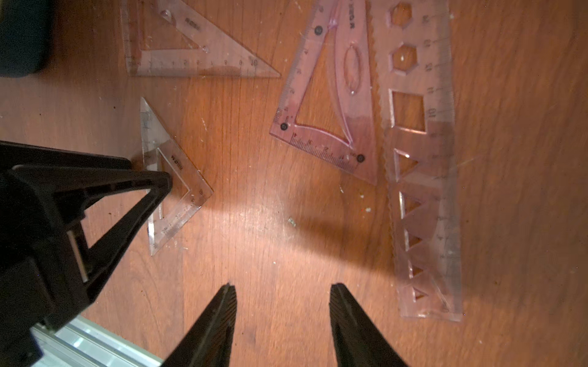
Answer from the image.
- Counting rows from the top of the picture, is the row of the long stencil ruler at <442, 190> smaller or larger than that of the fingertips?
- Smaller.
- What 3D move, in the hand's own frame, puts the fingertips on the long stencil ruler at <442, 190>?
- Right: 7.9 centimetres / up: 3.6 centimetres / forward: 3.1 centimetres.
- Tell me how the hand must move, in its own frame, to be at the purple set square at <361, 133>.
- Right: 4.0 centimetres / up: 6.0 centimetres / forward: 4.8 centimetres.
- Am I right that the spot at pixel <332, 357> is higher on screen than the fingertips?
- No.
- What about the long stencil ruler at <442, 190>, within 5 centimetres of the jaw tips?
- No.
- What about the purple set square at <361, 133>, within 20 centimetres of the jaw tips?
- Yes.
